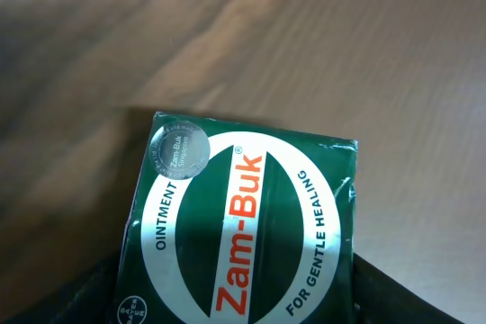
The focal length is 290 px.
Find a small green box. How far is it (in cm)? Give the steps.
Position in the image: (237, 247)
Edges: (129, 217), (352, 222)
Size in pixels = √((352 − 129)² + (222 − 217)²) = 223 px
Physical size ≈ 6.1 cm
Depth = focal length × physical size / size in pixels = 290 × 6.1 / 223 = 7.9 cm
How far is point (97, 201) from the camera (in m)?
0.102
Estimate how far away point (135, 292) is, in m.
0.073
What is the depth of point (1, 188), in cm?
9.6
